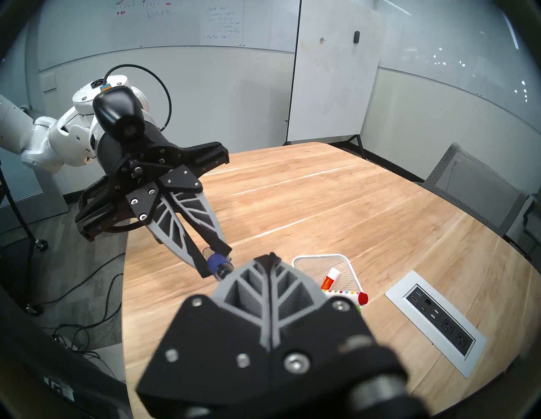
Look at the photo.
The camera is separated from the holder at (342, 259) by 0.334 m.
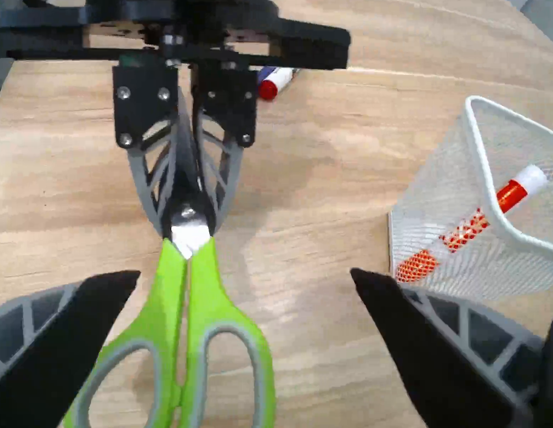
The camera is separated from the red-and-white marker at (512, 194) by 0.220 m.
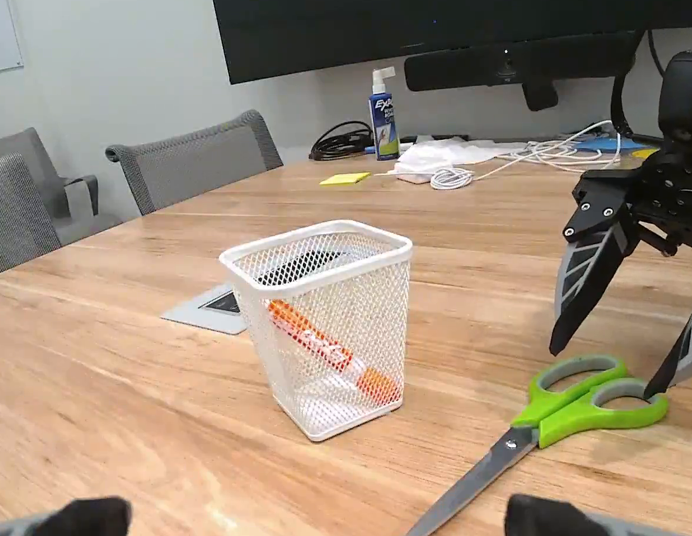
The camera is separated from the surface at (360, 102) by 1.523 m.
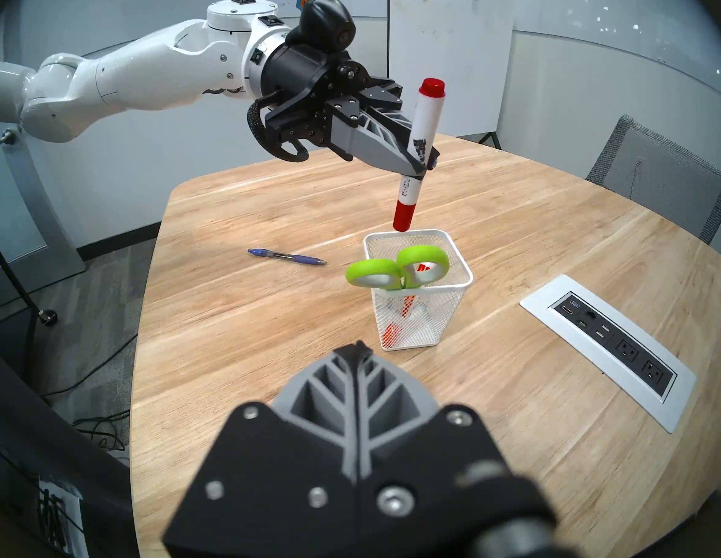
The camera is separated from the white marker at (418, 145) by 0.208 m.
